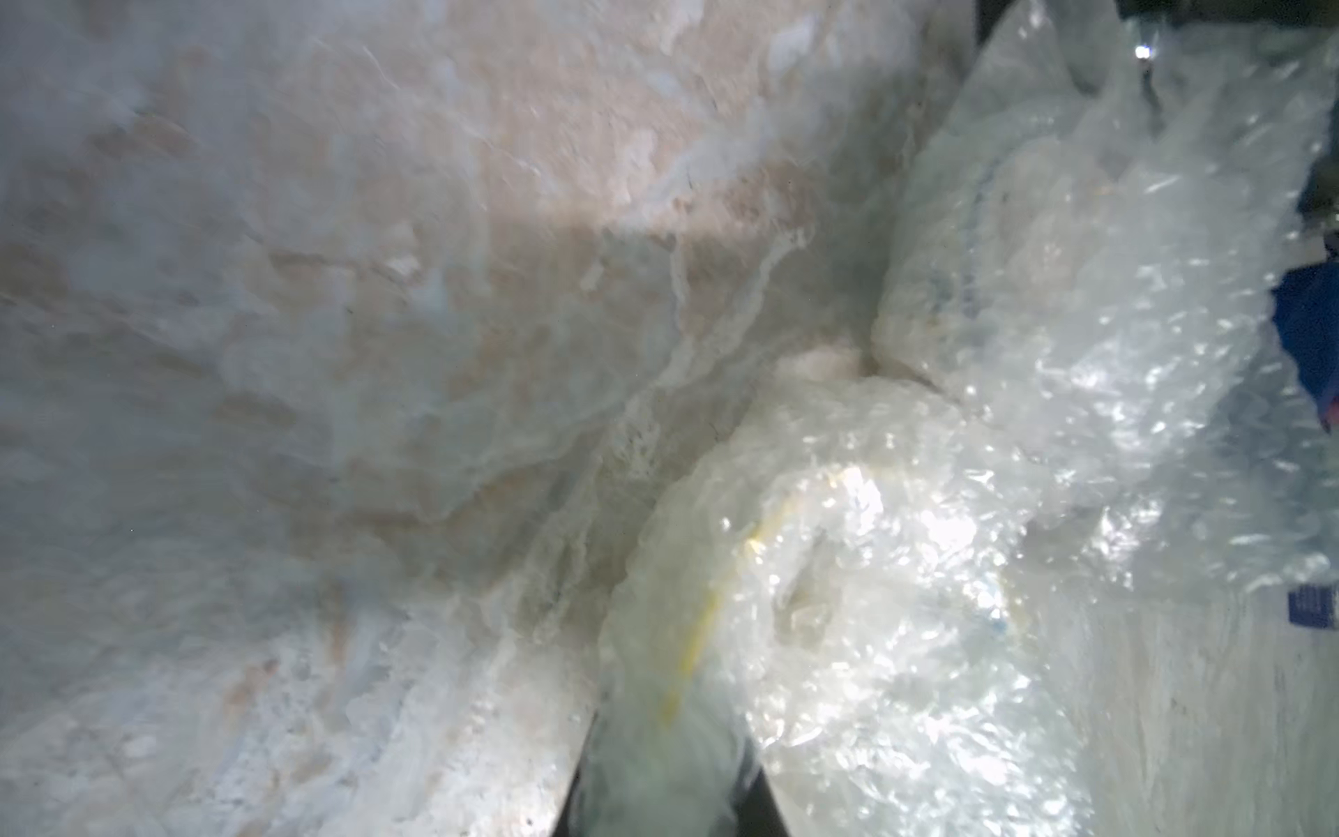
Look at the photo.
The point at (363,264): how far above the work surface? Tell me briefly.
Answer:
It's 0.0 inches up.
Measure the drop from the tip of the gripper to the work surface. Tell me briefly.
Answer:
The drop is 2.3 inches.
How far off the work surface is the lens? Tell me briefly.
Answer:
The camera is at 5.9 inches.
